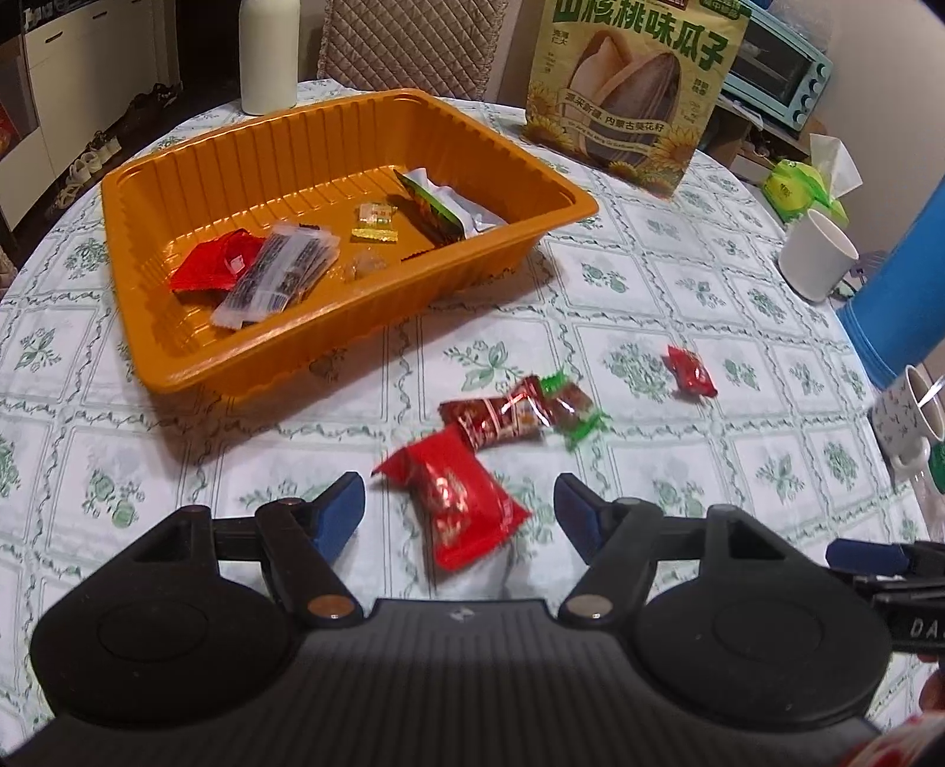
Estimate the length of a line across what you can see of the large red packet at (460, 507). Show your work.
Real span ≈ 5.5 cm
Edges: (417, 441), (490, 552)
Span in the image = √((490 - 417)² + (552 - 441)²) = 133 px
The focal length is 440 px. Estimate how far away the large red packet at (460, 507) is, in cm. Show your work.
Distance from the camera = focal length × real span / span in the image = 440 × 5.5 / 133 = 18.2 cm
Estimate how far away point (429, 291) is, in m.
0.24
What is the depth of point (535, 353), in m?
0.26
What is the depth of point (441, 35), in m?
0.82
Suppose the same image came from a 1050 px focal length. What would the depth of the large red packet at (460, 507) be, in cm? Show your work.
Distance from the camera = focal length × real span / span in the image = 1050 × 5.5 / 133 = 43.4 cm
